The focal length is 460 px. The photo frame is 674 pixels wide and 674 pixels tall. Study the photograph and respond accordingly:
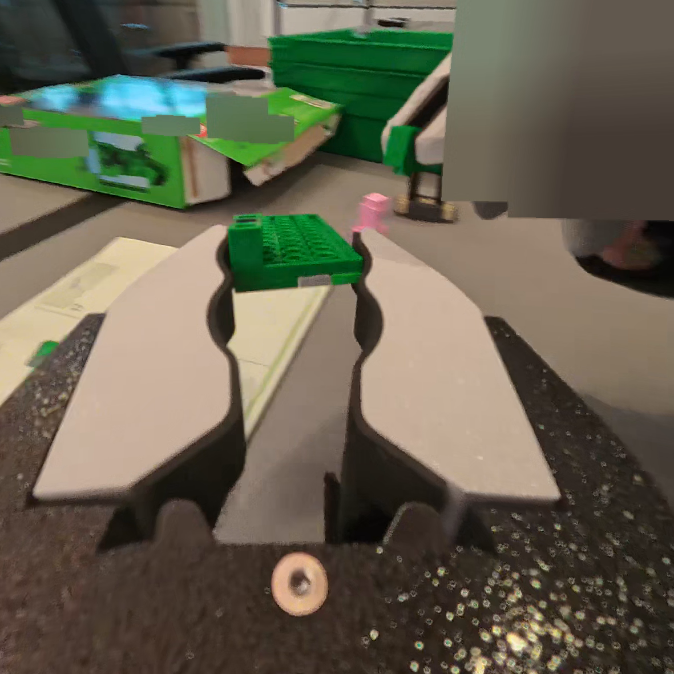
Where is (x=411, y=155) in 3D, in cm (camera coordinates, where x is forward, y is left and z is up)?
(10.7, -1.7, 4.5)

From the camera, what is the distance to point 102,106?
401mm

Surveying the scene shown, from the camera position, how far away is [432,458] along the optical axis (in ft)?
0.237

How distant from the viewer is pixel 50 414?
7.1 centimetres

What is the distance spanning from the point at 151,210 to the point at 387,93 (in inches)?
10.99

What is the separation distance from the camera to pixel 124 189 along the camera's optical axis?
1.322 feet

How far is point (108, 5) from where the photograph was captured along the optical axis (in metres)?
3.229

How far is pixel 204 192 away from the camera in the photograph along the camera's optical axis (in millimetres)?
395

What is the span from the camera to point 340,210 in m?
0.415

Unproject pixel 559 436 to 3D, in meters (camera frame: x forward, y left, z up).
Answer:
(0.077, -0.033, -0.014)

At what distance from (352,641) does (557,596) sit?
0.90 inches

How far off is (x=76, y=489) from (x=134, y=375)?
0.068 ft

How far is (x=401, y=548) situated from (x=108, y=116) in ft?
1.435

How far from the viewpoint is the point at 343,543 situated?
0.598ft

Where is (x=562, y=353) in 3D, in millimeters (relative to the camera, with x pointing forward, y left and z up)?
(276, -123, -4)

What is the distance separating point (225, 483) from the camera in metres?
0.078
